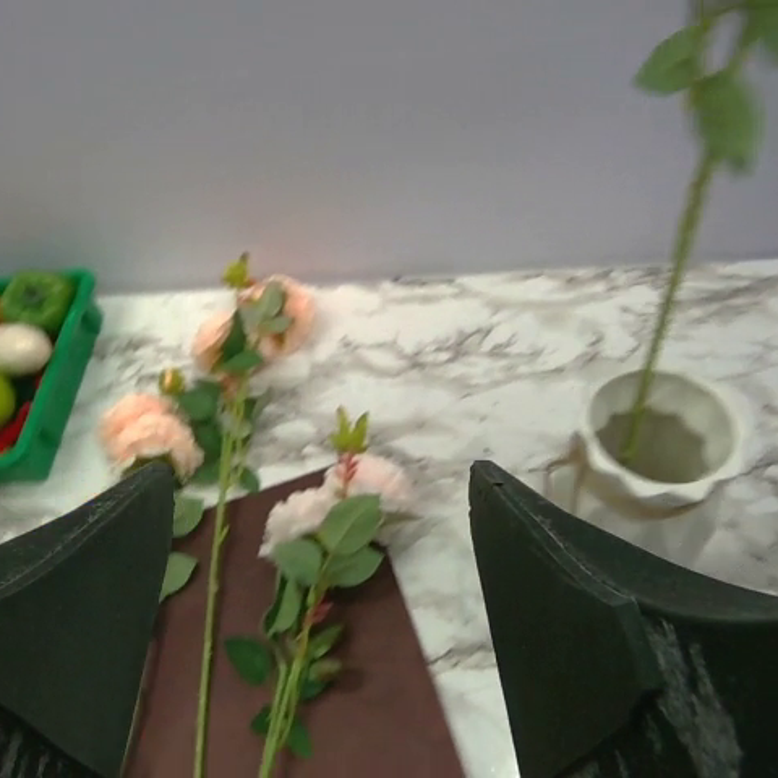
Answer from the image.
Input: Estimate how much forward motion is left before the fingertips come level with the stem at (227, 469).
A: 5.7 in
B: 9.1 in
C: 23.4 in
D: 14.6 in
Output: B: 9.1 in
Input: The gripper needs to line up with the stem at (227, 469); what side-to-side move does that take?
A: right by 3.8 in
B: left by 3.8 in
Output: B: left by 3.8 in
